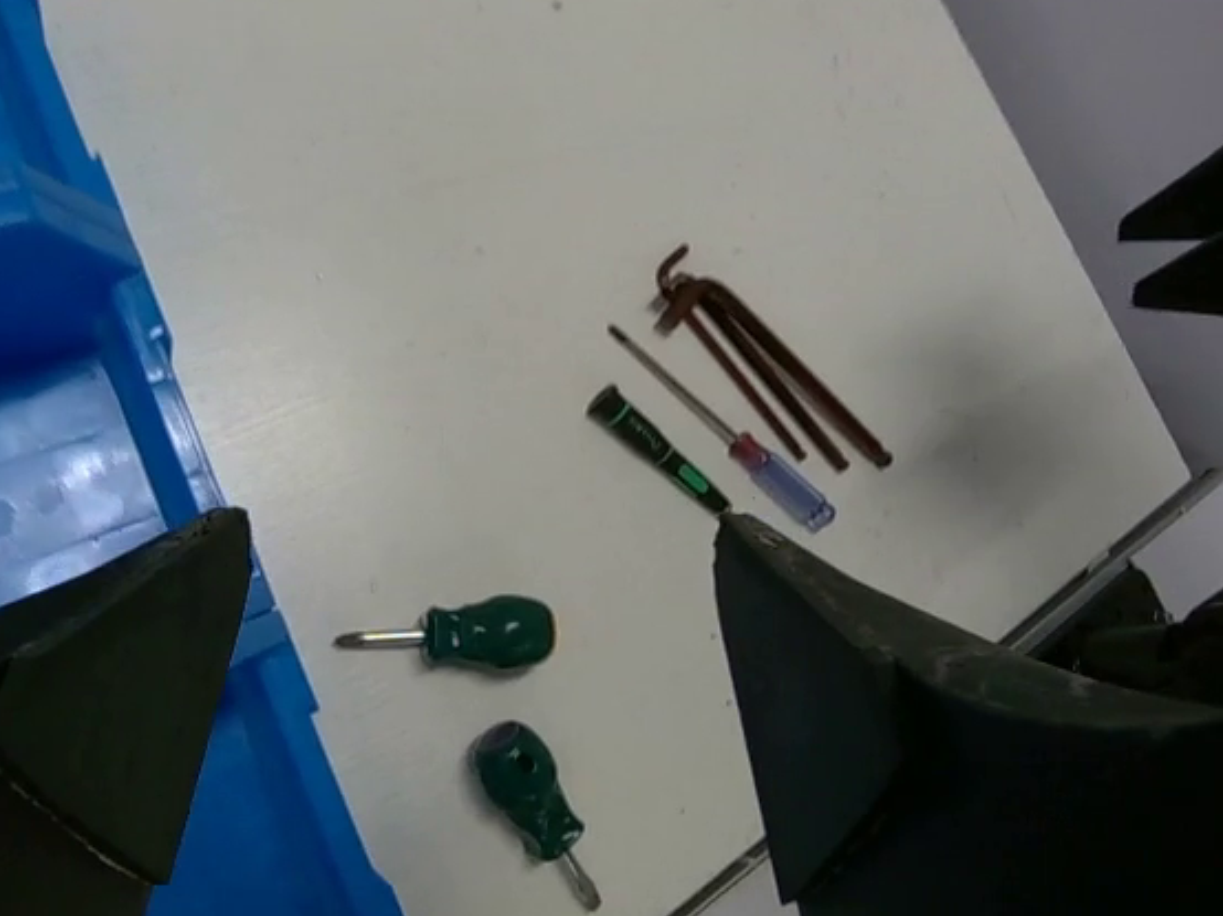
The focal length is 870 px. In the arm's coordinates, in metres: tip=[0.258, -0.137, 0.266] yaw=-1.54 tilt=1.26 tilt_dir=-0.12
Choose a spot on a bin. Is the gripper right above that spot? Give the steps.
Bin: pixel (18, 482)
Spot straight below the gripper: (276, 638)
Offset right in the picture ~ -0.096 m
Offset up in the picture ~ 0.061 m
Picture right, in the arm's axes = (cos(yaw), sin(yaw)) = (cos(-1.54), sin(-1.54)) = (0.031, -1.000)
Picture up, in the arm's axes = (-sin(yaw), cos(yaw)) = (1.000, 0.031)
Move = offset right * picture right + offset up * picture up = -0.096 * (0.031, -1.000) + 0.061 * (1.000, 0.031) = (0.058, 0.098) m
Goal = tip + move = (0.258, -0.137) + (0.058, 0.098) = (0.316, -0.039) m
Length of the move = sqrt(0.058**2 + 0.098**2) = 0.114 m
Lined up (within 0.02 m)? 0.114 >= 0.02, so no
